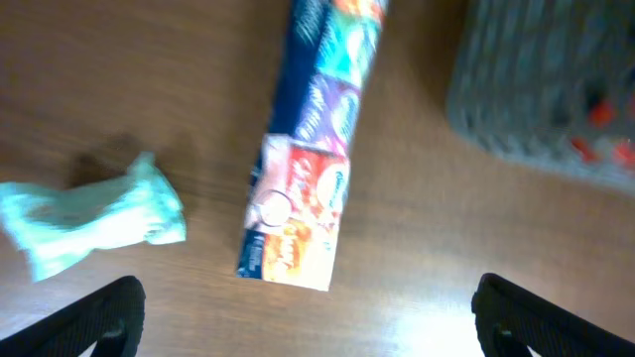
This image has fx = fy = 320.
### From this vantage point, how far off is the spot at (93, 190)?
approx. 10.2 inches

### Along the viewing direction, how far away is the spot at (415, 234)?
approx. 12.6 inches

### In this picture, how far from the camera is the spot at (124, 34)?
approx. 10.6 inches

### Please identify which of the spot at (454, 97) and the spot at (109, 321) is nearest the camera.
the spot at (109, 321)

### Could you estimate how far the spot at (535, 270) is from the camera?
approx. 13.6 inches

### How far is the spot at (181, 291) from where the picture was taken?
approx. 11.4 inches

